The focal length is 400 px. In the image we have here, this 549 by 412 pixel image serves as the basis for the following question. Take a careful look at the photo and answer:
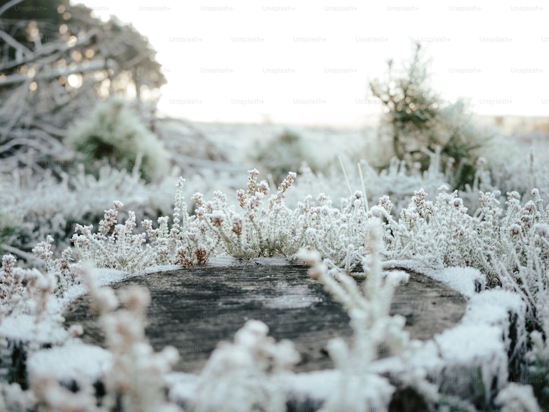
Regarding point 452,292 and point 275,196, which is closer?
point 452,292

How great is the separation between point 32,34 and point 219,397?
30.9 feet

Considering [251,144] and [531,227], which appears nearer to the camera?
[531,227]

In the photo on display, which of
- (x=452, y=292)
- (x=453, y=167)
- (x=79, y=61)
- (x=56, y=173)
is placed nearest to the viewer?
(x=452, y=292)

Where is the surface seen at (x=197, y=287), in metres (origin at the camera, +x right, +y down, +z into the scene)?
(-0.35, 0.37, 1.80)

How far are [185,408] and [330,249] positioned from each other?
1.26m

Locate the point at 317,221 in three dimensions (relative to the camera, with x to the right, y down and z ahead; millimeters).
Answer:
(253, 92, 2338)

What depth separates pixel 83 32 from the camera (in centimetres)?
841

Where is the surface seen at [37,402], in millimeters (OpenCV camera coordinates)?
(-663, 549, 1113)

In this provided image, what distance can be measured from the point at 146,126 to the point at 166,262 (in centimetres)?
604

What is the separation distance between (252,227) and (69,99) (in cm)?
698

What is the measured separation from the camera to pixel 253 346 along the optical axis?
907 mm

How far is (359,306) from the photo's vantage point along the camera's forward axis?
124 cm

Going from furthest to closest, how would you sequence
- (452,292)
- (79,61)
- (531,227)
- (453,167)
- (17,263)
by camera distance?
(79,61) → (453,167) → (17,263) → (531,227) → (452,292)

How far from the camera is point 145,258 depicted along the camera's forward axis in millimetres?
2340

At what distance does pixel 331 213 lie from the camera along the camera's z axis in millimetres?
2303

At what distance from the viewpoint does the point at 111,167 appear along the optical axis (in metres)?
5.71

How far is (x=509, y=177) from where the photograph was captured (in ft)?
13.1

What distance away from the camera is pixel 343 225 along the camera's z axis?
1883 mm

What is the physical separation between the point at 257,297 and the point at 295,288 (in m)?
0.19

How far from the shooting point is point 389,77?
4711 mm

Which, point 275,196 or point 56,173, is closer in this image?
point 275,196

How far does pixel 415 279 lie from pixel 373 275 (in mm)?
759
